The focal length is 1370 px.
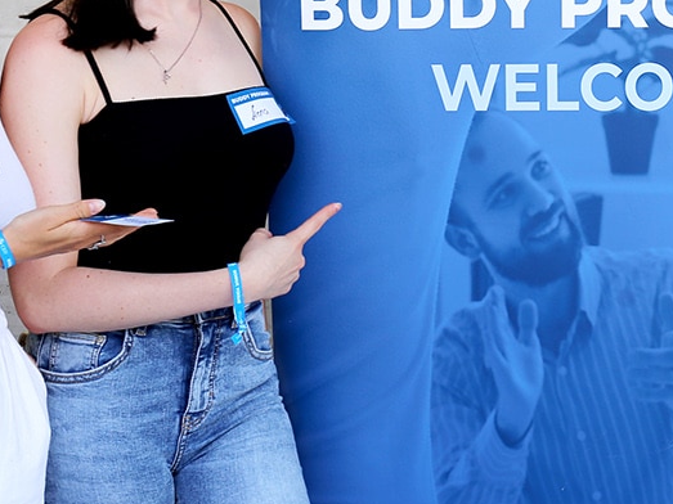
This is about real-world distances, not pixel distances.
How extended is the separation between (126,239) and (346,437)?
1.52 feet

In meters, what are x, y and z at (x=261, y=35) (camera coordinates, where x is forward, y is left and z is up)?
(1.98, 0.10, 0.31)

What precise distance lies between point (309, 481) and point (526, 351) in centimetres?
37

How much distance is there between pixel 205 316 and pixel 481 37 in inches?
21.2

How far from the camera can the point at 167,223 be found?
1.74 meters

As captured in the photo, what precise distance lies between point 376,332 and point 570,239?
0.31m

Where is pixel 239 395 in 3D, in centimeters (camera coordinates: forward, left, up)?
(182, 12, -19)

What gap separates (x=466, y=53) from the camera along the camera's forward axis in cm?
191

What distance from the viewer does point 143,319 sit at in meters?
1.73

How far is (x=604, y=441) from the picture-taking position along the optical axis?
6.35 feet

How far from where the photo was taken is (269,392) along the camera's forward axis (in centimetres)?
187

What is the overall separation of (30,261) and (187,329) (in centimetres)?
21

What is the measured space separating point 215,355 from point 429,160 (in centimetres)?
41

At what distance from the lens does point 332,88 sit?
1946 mm

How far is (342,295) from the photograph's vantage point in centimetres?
199

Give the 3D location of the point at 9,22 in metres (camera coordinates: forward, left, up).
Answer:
(2.88, 0.65, 0.46)

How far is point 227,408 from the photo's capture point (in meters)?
1.81

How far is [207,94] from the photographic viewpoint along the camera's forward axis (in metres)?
1.82
